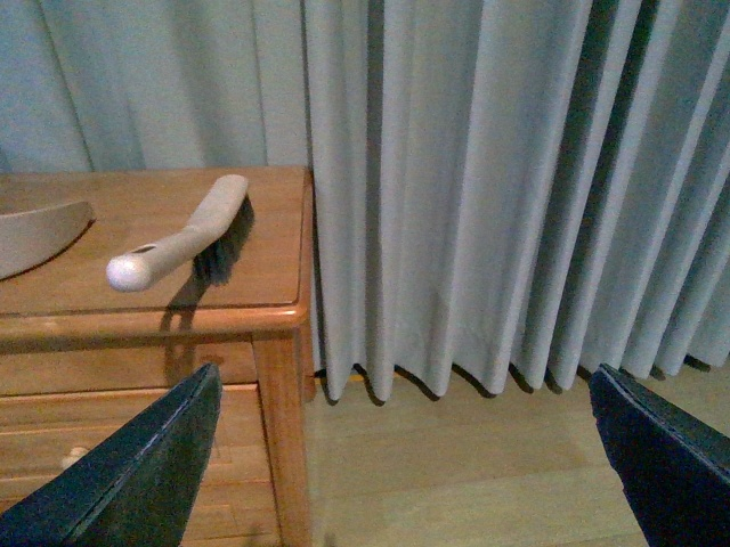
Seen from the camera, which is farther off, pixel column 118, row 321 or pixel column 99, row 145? Pixel column 99, row 145.
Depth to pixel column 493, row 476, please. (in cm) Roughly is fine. 86 centimetres.
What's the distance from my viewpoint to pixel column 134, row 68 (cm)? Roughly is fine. 64 centimetres.
